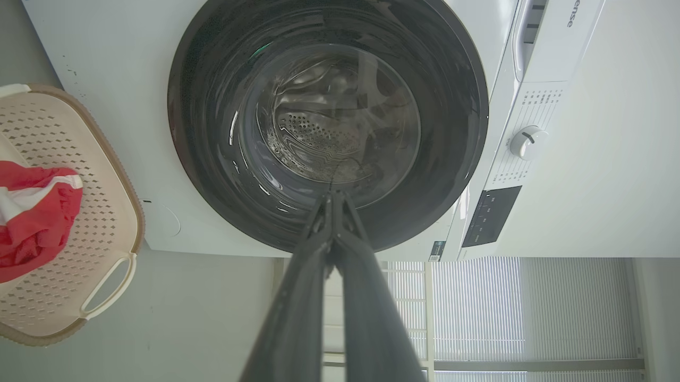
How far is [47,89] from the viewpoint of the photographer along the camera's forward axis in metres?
0.30

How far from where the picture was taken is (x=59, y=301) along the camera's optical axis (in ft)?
1.17

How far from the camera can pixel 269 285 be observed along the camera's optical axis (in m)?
1.66

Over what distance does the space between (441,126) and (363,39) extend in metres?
0.18

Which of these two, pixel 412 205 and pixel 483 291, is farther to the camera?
pixel 483 291

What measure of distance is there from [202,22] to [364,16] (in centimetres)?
21.2

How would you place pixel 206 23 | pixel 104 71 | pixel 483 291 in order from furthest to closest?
pixel 483 291 → pixel 104 71 → pixel 206 23

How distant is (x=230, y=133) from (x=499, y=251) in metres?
0.67

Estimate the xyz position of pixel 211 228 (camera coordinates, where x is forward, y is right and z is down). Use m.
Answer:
(0.580, -0.278, 0.100)

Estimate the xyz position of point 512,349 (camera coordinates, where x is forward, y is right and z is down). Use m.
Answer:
(1.693, 1.174, 1.113)

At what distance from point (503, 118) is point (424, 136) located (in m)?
0.13

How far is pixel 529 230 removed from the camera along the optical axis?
24.14 inches

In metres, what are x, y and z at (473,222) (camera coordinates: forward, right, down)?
(0.550, 0.288, 0.083)

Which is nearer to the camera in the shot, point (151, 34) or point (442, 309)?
point (151, 34)

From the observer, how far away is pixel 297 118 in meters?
0.49

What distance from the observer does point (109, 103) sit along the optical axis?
1.415ft

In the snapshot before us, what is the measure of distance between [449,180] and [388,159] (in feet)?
0.37

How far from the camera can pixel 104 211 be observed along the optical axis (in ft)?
1.47

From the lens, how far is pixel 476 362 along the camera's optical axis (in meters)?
1.74

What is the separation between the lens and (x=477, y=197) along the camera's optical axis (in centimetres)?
51.4

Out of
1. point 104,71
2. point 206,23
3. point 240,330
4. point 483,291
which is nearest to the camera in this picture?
point 206,23

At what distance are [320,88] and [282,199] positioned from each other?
0.723ft
